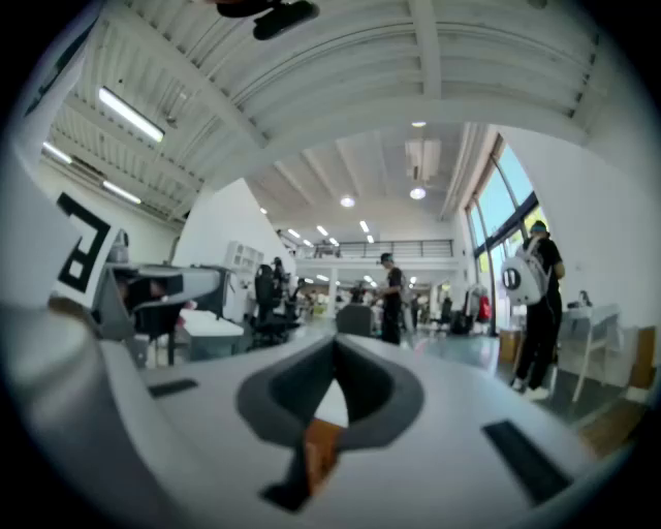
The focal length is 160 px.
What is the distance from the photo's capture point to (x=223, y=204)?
9.290 ft

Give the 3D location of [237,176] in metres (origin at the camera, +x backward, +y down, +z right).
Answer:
(-1.816, -1.182, -1.402)

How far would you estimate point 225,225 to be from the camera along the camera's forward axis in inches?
116.32

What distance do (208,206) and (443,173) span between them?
6.954m

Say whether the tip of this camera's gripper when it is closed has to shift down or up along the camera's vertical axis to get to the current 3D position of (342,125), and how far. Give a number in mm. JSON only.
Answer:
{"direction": "up", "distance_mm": 1275}

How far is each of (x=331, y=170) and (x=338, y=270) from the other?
4.335 m

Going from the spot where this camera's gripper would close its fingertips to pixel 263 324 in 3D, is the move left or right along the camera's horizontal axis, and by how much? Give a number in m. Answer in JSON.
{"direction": "left", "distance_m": 0.797}

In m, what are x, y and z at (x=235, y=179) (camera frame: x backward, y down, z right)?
(-1.865, -1.165, -1.450)

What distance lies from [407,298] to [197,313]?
2409mm

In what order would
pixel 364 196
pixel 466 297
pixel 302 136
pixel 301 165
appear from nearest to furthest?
pixel 302 136, pixel 466 297, pixel 301 165, pixel 364 196

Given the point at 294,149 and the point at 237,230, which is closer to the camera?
the point at 294,149

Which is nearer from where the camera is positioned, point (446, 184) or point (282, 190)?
point (446, 184)

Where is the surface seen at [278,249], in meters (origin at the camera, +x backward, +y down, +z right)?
(-5.002, -0.335, -1.936)

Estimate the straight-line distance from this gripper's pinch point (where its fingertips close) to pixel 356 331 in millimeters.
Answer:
1618

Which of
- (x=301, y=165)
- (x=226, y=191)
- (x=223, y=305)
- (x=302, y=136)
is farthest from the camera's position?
(x=301, y=165)

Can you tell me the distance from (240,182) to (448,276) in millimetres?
7931

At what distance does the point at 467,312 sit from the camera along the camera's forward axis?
10.899 ft

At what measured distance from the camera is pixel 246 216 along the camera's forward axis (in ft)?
11.704

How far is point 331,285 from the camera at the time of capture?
22.488 feet

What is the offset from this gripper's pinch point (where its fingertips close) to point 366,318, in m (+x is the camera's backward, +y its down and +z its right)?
(-1.461, 0.579, 0.329)

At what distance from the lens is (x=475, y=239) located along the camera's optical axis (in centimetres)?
403.1

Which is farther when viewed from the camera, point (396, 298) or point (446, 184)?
point (446, 184)

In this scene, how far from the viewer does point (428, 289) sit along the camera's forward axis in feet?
19.809

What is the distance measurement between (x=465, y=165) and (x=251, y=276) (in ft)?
21.616

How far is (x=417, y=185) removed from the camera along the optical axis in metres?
5.411

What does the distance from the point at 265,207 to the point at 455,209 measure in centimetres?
858.2

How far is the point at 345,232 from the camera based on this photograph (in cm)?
730.8
